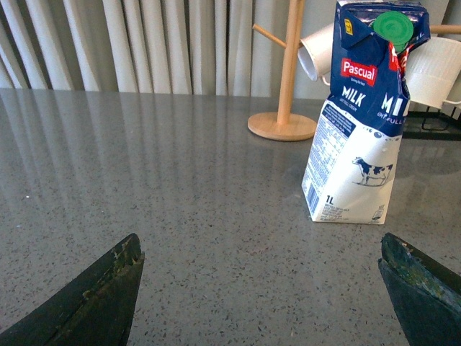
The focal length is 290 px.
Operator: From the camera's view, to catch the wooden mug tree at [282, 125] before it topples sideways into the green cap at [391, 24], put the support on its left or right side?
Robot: right
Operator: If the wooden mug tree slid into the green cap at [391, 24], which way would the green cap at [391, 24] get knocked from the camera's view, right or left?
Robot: right
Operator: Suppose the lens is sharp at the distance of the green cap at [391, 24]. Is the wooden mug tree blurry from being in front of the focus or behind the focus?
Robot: behind the focus
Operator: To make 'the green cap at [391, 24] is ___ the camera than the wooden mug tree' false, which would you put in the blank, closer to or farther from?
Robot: farther from
